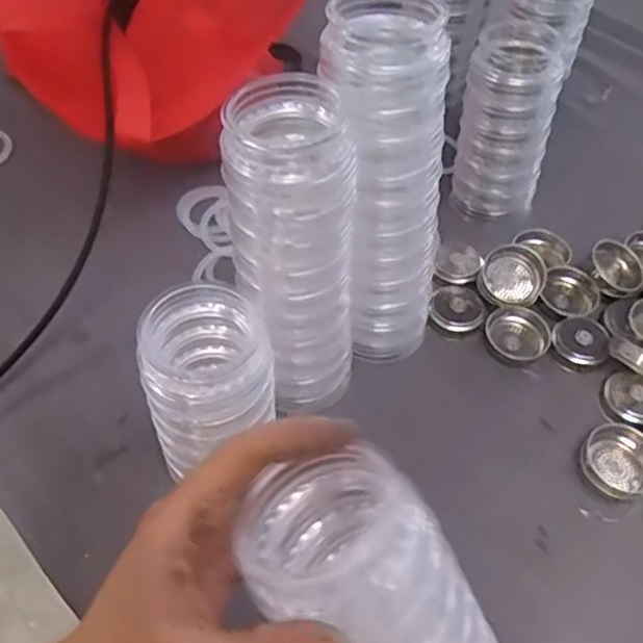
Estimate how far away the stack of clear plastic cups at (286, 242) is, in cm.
39.2
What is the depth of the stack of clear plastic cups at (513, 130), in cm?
54.0
